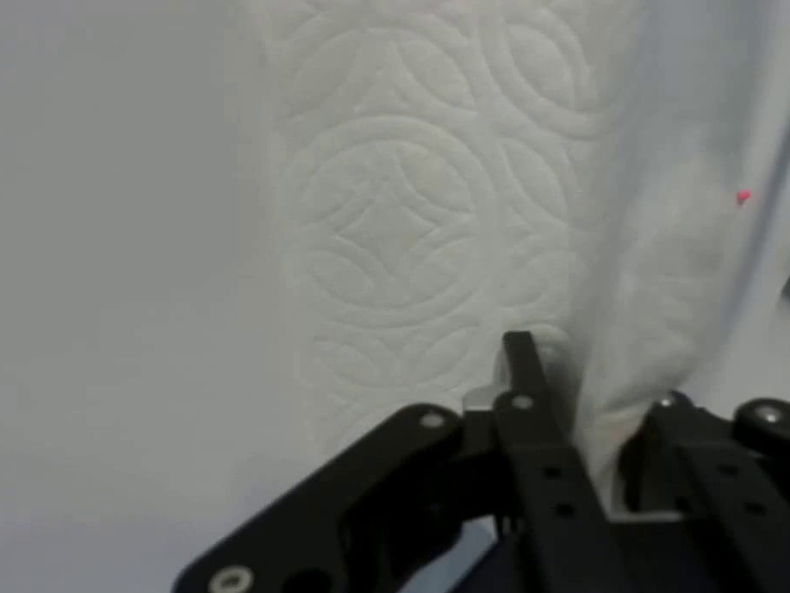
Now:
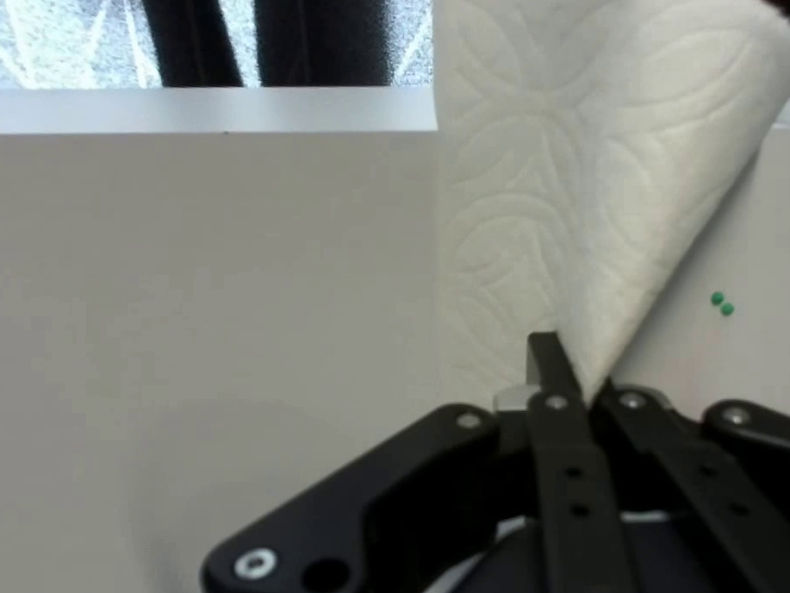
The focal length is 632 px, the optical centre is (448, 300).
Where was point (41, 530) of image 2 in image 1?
out of view
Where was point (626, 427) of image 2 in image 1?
on the gripper
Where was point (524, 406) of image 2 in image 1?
on the gripper
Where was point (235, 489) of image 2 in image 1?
[260, 301]
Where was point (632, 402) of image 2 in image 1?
on the gripper
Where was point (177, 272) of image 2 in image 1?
out of view
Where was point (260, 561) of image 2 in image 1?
on the gripper
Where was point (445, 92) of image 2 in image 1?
moved
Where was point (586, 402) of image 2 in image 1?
on the gripper
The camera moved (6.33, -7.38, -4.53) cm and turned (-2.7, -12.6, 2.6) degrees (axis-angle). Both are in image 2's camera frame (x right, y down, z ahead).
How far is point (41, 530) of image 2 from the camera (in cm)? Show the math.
Match in image 1: out of view, so can't triangulate
Depth by eye ≈ 23.1 cm
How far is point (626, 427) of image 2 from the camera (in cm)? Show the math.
Match in image 1: it moves with the camera, so can't triangulate
Depth by eye ≈ 11.9 cm
